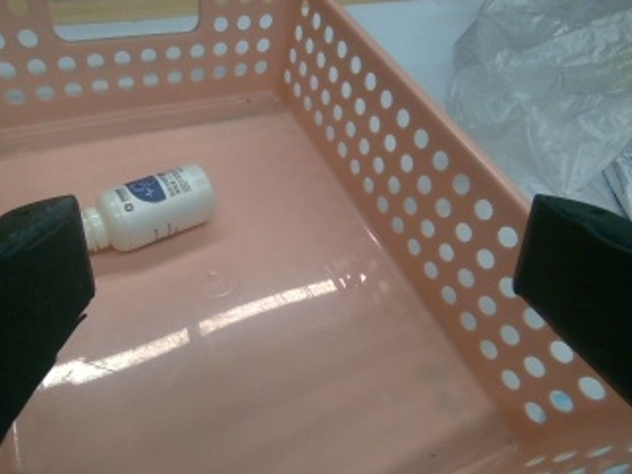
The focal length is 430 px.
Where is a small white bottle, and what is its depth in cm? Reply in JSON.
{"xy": [155, 208], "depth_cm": 19.9}
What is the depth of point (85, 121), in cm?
26.0
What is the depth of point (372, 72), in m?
0.218
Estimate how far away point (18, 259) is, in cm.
6.3
